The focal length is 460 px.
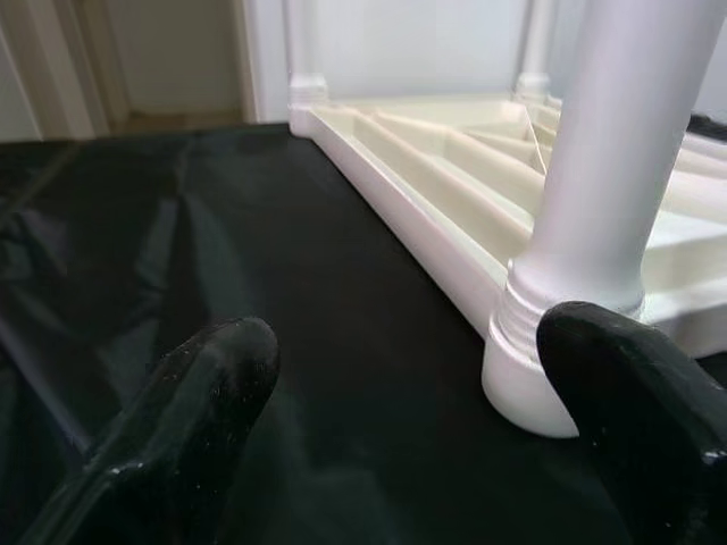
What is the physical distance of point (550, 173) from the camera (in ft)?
0.507

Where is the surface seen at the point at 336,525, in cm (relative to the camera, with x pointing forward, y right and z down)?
(14.5, -1.0, 8.0)

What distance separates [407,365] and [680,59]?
14.5 cm

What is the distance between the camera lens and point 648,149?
0.131m

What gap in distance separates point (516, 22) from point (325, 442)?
0.624 m

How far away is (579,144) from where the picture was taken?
0.456 feet

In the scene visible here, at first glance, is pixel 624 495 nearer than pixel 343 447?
Yes

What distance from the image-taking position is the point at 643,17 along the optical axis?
0.118 m

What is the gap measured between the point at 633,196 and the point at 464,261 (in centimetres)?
10.3

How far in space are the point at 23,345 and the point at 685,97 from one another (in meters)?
0.269

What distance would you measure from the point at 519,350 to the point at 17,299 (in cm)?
25.0

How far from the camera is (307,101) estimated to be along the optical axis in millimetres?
533

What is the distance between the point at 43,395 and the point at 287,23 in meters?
0.471

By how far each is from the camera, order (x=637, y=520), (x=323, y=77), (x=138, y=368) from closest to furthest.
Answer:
(x=637, y=520) < (x=138, y=368) < (x=323, y=77)

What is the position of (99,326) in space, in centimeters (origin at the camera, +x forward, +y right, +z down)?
(22.5, -13.1, 2.7)

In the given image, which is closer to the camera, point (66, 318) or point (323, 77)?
point (66, 318)

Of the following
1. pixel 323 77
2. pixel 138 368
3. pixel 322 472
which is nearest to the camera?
pixel 322 472

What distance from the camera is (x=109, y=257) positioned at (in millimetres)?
286

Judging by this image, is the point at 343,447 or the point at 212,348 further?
the point at 343,447

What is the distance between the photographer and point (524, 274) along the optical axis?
0.529ft

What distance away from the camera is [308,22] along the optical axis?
52.2cm

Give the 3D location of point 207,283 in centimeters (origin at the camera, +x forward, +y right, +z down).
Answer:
(26.2, -9.1, 0.6)

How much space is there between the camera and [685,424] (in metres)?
0.061
